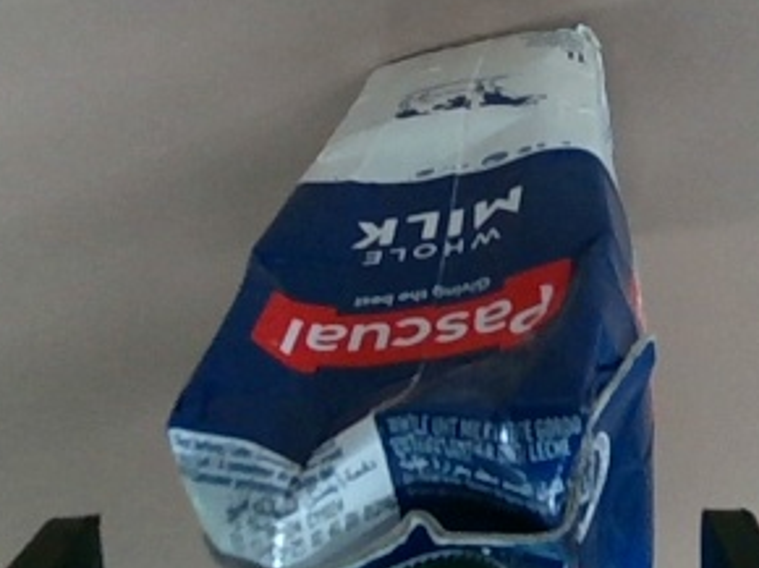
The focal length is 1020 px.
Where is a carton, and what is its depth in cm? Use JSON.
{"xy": [438, 367], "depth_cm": 15.5}
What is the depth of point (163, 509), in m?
0.403
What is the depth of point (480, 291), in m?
0.175
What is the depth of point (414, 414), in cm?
14.4
